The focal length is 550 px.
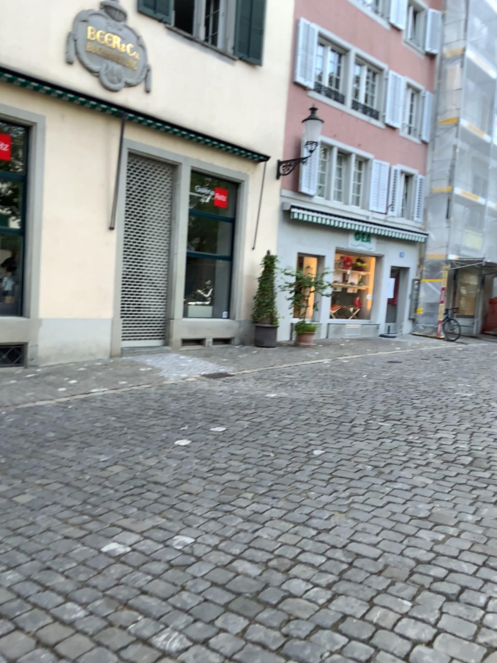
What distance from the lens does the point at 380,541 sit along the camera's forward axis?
116 inches

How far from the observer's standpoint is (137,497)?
3.65m

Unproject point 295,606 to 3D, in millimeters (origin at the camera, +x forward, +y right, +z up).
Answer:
(2357, 196, -1189)

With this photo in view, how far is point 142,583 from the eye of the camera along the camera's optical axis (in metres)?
2.57

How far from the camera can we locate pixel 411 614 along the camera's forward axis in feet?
7.51

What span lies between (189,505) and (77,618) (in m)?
1.25

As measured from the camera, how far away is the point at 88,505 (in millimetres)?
3527

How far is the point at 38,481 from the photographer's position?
394 centimetres

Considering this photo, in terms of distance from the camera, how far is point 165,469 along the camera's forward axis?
4230 millimetres

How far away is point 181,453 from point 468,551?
2.50m

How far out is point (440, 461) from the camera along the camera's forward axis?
4312 millimetres

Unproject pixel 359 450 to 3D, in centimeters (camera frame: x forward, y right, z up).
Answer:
(460, 93, -102)

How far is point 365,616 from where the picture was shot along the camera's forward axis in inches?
89.4

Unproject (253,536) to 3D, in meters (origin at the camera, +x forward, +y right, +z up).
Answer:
(3.03, 0.02, -1.14)
